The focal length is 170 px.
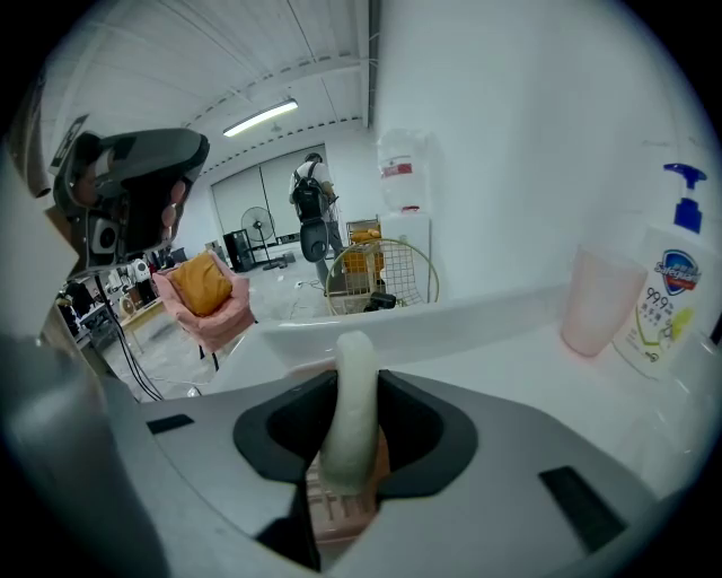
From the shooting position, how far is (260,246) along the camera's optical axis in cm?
402.8

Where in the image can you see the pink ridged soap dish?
(340,514)

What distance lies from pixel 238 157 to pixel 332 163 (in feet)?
8.459

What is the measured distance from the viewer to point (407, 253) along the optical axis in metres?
1.025

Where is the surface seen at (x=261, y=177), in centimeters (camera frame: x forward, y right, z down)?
(357.5, -256.4, -279.3)

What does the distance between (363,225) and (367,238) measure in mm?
952

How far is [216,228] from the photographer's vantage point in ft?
13.362

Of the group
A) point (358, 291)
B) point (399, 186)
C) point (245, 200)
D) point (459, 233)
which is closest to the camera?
point (459, 233)

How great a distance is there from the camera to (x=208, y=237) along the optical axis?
13.705 feet

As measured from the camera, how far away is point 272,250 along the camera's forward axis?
13.388 ft

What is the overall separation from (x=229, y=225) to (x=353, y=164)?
12.852 ft

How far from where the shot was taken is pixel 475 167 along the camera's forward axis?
43.3cm

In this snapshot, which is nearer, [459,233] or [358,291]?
[459,233]

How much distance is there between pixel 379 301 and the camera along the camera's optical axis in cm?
85.1

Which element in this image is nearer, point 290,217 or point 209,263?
point 209,263

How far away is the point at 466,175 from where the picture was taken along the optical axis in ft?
1.632

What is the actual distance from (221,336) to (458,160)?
1.764 metres

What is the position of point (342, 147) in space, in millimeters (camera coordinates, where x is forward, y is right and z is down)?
(3214, -415, -3149)
